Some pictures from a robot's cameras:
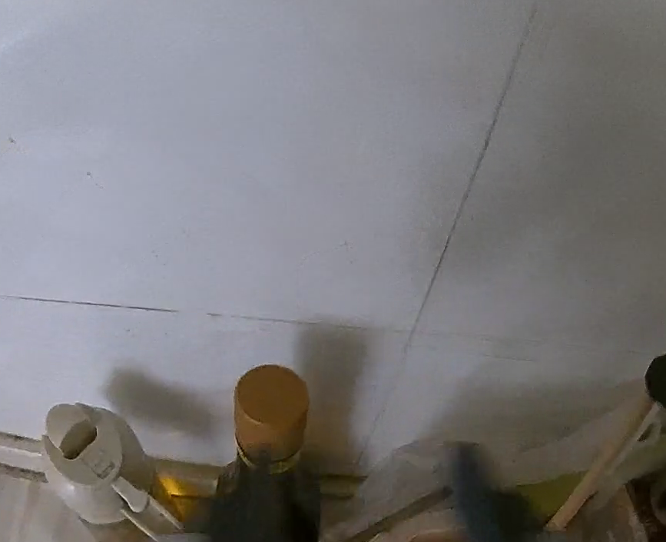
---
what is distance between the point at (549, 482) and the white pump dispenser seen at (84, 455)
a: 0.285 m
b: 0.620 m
a: 0.285 m
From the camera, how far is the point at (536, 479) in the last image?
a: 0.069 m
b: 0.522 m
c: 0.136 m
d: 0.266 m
d: 0.266 m
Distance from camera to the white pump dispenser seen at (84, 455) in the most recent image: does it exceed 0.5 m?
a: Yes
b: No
b: No
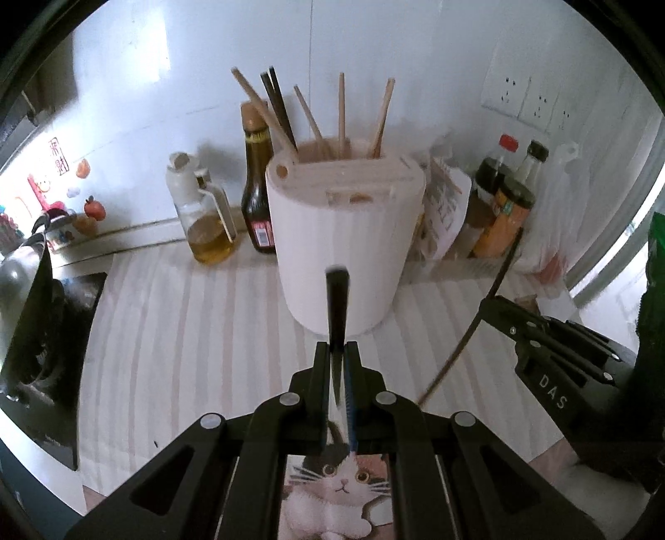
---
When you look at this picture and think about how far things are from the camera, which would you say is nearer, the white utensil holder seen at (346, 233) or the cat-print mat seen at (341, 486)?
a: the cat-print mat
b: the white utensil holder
b: the white utensil holder
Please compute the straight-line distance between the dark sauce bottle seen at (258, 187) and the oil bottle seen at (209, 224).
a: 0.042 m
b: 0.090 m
b: 0.090 m
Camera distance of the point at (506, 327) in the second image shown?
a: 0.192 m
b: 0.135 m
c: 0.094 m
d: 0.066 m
b: 0.135 m
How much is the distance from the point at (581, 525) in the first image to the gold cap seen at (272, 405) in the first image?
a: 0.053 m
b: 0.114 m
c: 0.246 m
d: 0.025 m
c: 0.246 m
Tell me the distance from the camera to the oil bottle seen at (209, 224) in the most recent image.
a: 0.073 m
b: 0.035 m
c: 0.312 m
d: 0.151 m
c: 0.312 m
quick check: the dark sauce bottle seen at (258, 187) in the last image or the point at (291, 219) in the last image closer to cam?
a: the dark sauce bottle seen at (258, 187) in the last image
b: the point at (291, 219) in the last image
b: the point at (291, 219) in the last image
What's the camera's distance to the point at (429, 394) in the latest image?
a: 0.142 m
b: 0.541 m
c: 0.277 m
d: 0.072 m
c: 0.277 m
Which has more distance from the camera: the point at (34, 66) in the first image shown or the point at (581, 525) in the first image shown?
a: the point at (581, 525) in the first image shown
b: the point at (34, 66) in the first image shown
a: the point at (581, 525) in the first image shown
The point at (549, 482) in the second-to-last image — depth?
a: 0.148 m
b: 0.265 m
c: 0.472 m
b: 0.265 m
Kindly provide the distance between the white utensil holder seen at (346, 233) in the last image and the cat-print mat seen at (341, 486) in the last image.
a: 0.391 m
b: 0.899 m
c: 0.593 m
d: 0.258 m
d: 0.258 m
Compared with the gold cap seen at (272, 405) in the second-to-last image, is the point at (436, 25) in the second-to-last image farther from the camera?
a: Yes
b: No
b: No
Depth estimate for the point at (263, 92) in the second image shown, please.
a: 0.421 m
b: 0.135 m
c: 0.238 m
c: 0.238 m
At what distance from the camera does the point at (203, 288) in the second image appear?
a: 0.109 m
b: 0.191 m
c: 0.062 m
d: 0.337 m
d: 0.337 m
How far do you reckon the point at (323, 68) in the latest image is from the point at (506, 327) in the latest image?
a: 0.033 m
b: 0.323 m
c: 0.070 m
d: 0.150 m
b: 0.323 m
